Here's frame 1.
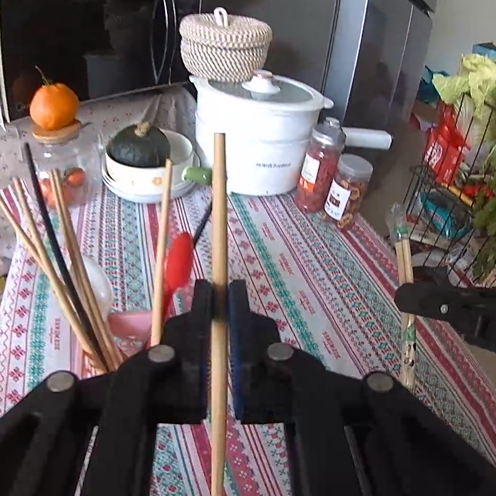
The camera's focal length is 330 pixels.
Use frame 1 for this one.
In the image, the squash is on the left.
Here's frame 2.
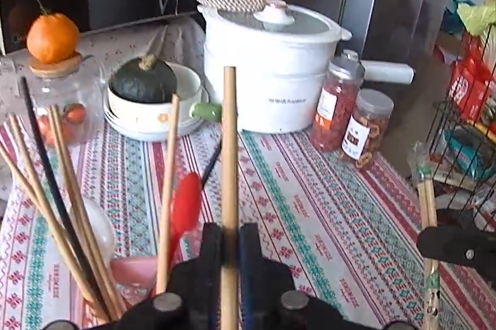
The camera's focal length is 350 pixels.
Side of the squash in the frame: left.
